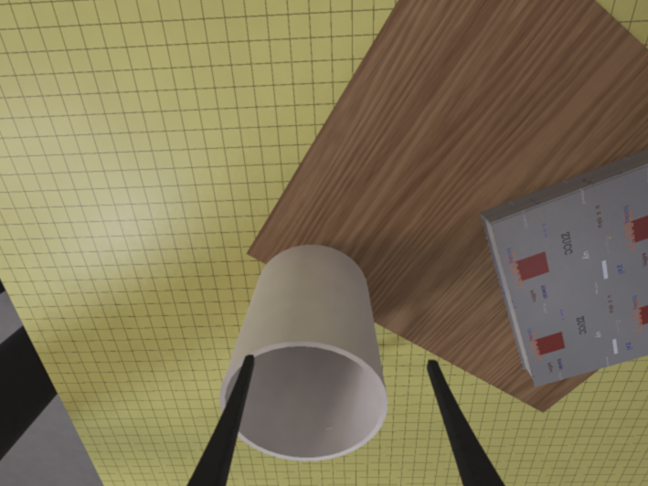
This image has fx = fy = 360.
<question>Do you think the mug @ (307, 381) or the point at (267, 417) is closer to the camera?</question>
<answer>The point at (267, 417)</answer>
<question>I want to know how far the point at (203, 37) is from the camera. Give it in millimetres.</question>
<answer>Approx. 214 millimetres</answer>
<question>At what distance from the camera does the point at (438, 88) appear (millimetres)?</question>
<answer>Approx. 222 millimetres</answer>
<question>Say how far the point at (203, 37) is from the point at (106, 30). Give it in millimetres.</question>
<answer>Approx. 58 millimetres</answer>
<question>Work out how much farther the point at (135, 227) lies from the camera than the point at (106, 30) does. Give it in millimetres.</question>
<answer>Approx. 55 millimetres</answer>
